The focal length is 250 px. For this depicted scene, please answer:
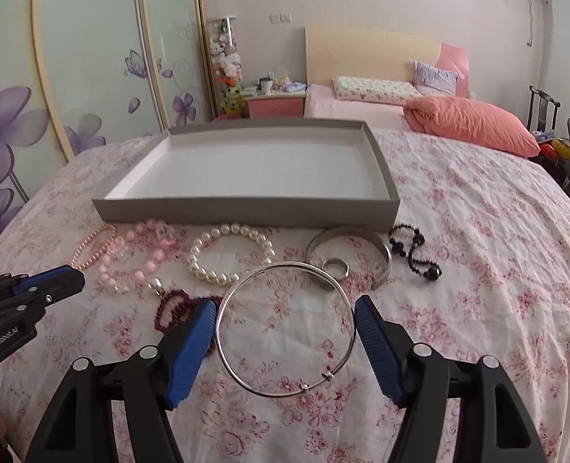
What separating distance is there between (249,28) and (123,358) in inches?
92.05

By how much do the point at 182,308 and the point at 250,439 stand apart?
0.101 metres

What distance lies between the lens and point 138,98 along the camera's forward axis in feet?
3.706

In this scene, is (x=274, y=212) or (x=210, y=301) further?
(x=274, y=212)

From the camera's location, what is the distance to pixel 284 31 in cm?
161.6

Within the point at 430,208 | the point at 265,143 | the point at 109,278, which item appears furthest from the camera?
the point at 265,143

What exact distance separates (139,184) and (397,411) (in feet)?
1.220

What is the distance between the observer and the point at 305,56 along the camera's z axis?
5.759 feet

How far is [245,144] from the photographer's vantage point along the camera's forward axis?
14.02 inches

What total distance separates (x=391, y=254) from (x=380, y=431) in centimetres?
13.6

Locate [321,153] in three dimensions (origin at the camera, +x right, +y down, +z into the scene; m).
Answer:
(0.049, -0.104, 0.322)

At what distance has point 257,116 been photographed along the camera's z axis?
1.850 meters

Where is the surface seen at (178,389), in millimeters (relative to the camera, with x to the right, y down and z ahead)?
(-34, 50, 64)

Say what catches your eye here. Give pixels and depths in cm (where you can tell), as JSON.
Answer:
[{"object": "wide silver cuff", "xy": [349, 252], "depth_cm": 19.9}, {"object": "thin silver bangle", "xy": [286, 328]}, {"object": "ring", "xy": [336, 267]}, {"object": "black bead string", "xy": [418, 240]}]

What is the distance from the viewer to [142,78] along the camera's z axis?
3.673ft

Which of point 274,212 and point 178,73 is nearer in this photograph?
point 274,212

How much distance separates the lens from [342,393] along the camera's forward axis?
0.120 meters

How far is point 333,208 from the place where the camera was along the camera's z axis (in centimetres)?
19.9
